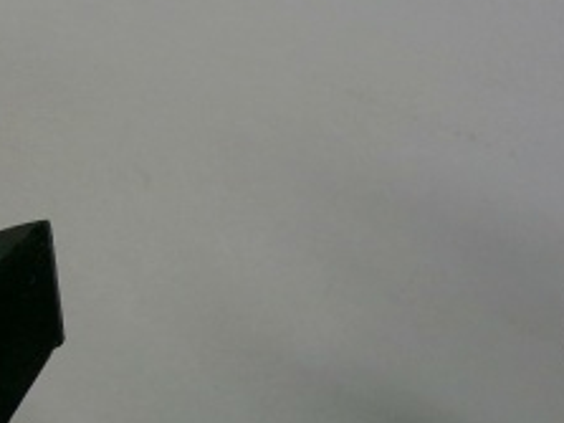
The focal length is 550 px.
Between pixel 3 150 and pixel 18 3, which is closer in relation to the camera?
pixel 3 150

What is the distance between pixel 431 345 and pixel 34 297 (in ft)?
0.336

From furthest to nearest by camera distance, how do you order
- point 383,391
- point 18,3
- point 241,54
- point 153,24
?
point 18,3 → point 153,24 → point 241,54 → point 383,391

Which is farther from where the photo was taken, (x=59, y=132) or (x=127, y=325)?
(x=59, y=132)

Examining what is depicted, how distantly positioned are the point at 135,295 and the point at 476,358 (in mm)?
97

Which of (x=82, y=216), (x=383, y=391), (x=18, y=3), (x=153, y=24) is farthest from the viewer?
(x=18, y=3)

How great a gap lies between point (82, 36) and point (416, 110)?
163mm

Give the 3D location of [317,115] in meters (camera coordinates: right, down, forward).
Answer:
(0.013, -0.037, 0.210)

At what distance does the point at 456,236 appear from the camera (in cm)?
16.9

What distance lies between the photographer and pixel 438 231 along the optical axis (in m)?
0.171

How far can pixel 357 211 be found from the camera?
0.586 ft

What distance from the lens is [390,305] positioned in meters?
0.156

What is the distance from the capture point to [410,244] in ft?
0.553

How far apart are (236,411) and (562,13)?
8.72 inches

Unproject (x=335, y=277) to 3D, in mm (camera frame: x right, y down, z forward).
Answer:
(15, 19, 162)

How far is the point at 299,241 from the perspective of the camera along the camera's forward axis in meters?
0.172

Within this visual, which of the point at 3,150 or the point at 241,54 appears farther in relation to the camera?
the point at 241,54

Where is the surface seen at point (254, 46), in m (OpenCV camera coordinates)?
(-0.013, -0.074, 0.244)

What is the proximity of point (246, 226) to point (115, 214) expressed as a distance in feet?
0.150

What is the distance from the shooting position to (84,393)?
144 mm

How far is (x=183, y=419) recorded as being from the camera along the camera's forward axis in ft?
0.453

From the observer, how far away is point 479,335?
14.8 cm

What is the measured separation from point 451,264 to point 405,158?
0.046 metres
